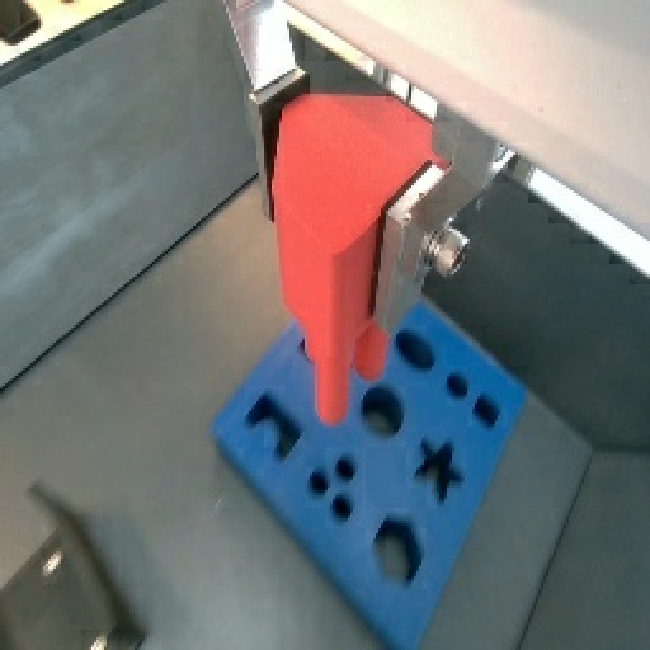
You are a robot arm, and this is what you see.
Taking depth into account, what's the distance between the surface at (559, 549) and the surface at (514, 448)?
Answer:
roughly 8.3 centimeters
Compute the depth of the surface at (468, 49) in camera coordinates.
Answer:
roughly 6.7 centimeters
Could you estimate how far the surface at (120, 425) is from the camera?
Answer:
roughly 43.1 centimeters
Tell me if the surface at (267, 488) is farther away than the surface at (31, 156).
Answer:
no
